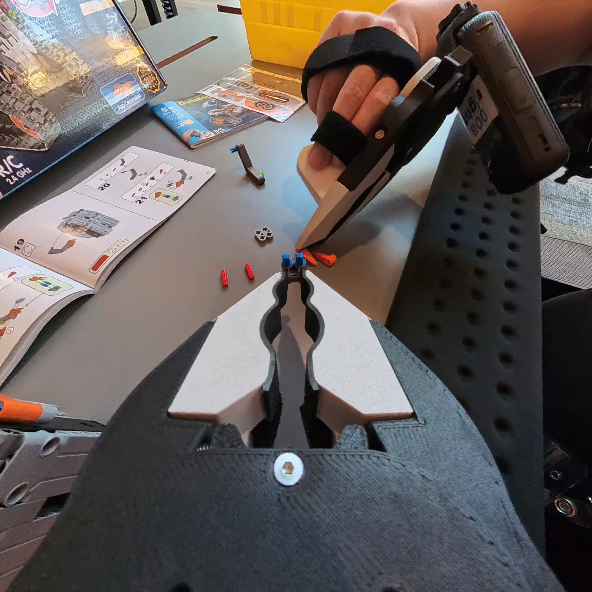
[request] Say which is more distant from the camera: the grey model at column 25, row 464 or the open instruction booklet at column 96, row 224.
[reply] The open instruction booklet
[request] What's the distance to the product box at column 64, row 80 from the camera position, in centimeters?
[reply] 26.0 cm
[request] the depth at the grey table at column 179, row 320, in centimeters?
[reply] 19.7 cm
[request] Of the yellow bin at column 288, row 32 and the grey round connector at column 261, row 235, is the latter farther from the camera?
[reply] Nope
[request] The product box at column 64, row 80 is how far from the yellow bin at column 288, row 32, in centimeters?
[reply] 34.3 cm
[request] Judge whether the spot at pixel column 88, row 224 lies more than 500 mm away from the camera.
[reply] Nope
